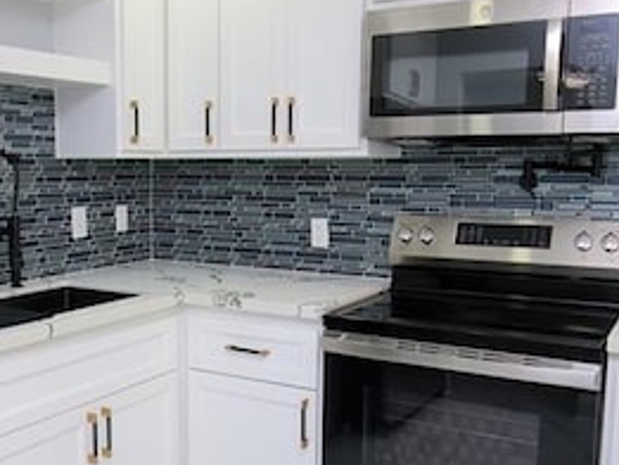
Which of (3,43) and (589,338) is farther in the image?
(3,43)

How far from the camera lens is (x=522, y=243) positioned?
2.57 m

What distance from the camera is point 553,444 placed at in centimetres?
203

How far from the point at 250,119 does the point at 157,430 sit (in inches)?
42.9

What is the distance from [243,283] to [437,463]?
898 millimetres

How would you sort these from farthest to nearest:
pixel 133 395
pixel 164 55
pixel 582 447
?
pixel 164 55
pixel 133 395
pixel 582 447

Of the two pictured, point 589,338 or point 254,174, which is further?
point 254,174

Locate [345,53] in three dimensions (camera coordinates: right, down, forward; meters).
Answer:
(0.10, -0.56, 2.57)

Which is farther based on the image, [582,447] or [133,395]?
[133,395]

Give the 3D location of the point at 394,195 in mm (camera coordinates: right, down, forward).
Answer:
(282, -121, 2805)

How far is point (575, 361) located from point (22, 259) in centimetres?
176

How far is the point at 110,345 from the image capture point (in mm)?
2252

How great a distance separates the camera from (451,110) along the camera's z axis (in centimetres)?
237

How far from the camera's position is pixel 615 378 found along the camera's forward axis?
2015mm

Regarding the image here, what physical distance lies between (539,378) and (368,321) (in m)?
0.47

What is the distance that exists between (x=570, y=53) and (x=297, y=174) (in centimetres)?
108

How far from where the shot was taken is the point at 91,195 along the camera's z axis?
297 cm

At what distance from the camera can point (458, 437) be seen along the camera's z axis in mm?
2142

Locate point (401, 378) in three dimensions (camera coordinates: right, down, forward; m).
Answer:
(0.24, 0.40, 2.20)

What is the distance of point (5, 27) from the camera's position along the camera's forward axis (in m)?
2.58

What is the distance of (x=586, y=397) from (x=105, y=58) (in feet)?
5.89

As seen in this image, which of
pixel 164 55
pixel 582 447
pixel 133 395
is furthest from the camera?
pixel 164 55

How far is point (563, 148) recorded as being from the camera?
2555 millimetres
